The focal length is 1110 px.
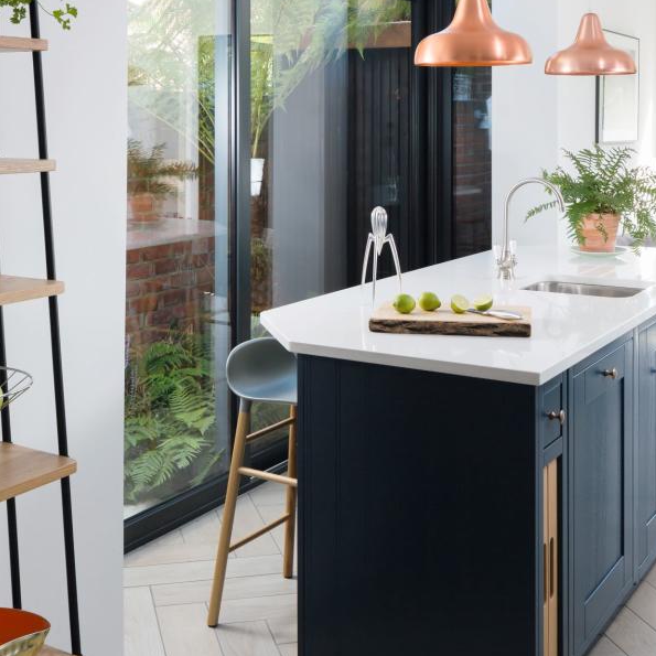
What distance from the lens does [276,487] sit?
4631 mm

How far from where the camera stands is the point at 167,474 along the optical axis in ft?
13.3

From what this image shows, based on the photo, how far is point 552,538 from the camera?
2.58 m

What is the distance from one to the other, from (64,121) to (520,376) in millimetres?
1085

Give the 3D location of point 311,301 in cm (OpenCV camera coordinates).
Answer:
(-5, -8, 334)

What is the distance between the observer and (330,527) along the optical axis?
269cm

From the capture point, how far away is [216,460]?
4364 mm

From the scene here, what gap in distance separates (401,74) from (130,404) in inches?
95.8

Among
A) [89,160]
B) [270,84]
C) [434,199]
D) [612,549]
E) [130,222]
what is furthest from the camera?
[434,199]

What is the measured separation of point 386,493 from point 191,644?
93 centimetres

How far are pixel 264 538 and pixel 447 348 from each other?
1674 mm

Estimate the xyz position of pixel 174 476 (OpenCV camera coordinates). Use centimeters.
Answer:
(-57, 56, 412)

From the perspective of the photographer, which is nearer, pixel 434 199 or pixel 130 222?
pixel 130 222

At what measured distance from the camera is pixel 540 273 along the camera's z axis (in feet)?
13.3

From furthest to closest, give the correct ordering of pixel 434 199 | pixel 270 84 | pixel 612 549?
pixel 434 199 > pixel 270 84 > pixel 612 549

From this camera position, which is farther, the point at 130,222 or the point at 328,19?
the point at 328,19

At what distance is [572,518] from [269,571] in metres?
1.34

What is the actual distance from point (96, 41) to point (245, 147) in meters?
1.90

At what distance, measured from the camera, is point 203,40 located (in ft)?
13.2

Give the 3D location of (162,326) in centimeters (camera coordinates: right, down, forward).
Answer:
(-59, 0, 396)

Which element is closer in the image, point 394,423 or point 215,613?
point 394,423

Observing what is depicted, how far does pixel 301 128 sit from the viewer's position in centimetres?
467

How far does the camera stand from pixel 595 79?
604cm
